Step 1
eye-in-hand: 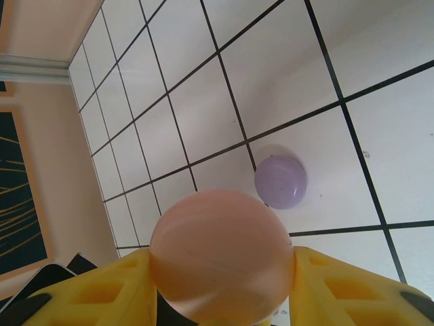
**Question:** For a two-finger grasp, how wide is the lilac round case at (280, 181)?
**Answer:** 4.8 cm

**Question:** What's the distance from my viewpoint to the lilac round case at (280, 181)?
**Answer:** 23.3 cm

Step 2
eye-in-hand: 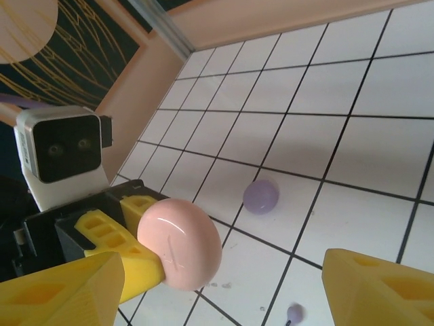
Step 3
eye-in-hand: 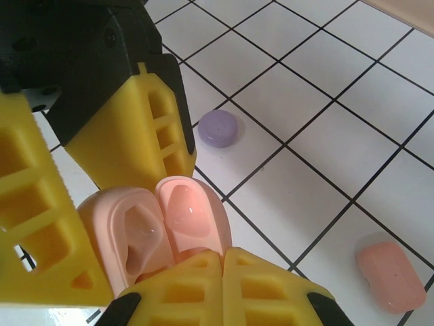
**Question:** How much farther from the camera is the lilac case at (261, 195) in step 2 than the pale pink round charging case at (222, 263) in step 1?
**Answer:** 27.4 cm

